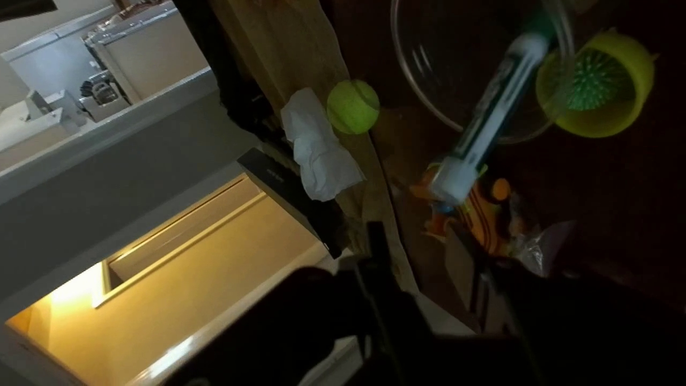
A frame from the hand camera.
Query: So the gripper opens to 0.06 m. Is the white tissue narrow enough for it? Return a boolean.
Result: false
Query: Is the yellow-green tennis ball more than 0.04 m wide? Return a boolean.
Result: true
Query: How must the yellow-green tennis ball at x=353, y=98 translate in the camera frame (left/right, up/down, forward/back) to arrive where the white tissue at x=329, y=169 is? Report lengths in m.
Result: 0.034 m left; 0.068 m down; 0.173 m forward
